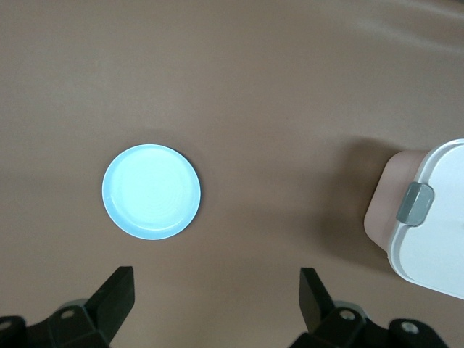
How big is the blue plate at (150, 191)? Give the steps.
Real size: about 18.7 cm
Edge pixels: (101, 192), (200, 192)
Size in pixels = 200 - 101 = 99 px
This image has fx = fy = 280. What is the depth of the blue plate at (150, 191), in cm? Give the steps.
Depth = focal length * real size / size in pixels = 280 * 18.7 / 99 = 52.9 cm
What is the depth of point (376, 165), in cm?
56.6
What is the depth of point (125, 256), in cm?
57.0
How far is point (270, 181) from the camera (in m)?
0.56
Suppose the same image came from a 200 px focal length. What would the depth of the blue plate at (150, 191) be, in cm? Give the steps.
Depth = focal length * real size / size in pixels = 200 * 18.7 / 99 = 37.8 cm
